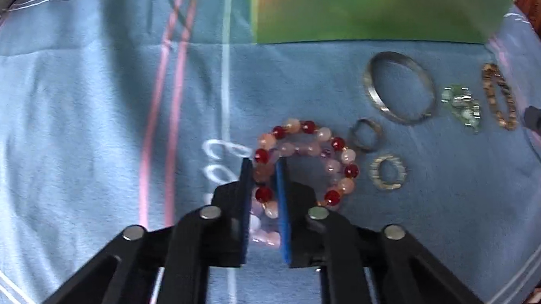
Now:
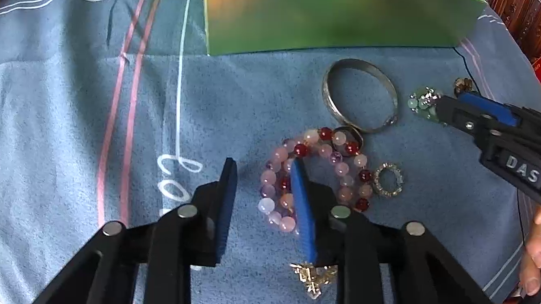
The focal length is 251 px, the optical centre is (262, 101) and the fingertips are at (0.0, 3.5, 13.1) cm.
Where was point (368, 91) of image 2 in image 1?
[407, 83]
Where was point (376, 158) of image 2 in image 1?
[415, 147]
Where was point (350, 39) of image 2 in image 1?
[388, 32]
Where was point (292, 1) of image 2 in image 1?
out of view
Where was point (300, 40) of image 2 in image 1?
[341, 32]
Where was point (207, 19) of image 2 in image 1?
[253, 9]
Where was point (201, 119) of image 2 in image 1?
[250, 105]
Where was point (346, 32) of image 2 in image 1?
[382, 25]
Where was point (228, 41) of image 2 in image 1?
[273, 30]
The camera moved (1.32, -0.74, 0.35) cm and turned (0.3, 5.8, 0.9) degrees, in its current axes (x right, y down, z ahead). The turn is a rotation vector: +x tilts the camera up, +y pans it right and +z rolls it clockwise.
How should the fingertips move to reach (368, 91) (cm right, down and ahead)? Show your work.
Match in image 1: (407, 83)
Lens distortion: too large to triangulate
Depth by eye ≈ 17.4 cm
Right of the camera ≈ 7.9 cm
Down from the camera ≈ -0.7 cm
Offset = (right, down, depth) − fingertips = (7.9, -0.7, 17.4) − (0.0, 3.5, 13.1) = (7.9, -4.2, 4.3) cm
Is that point where the fingertips would close? no
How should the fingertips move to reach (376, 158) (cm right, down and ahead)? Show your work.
Match in image 1: (415, 147)
Lens distortion: too large to triangulate
Depth by eye ≈ 14.6 cm
Right of the camera ≈ 7.4 cm
Down from the camera ≈ 3.6 cm
Offset = (right, down, depth) − fingertips = (7.4, 3.6, 14.6) − (0.0, 3.5, 13.1) = (7.4, 0.1, 1.5) cm
Is that point where the fingertips would close? no
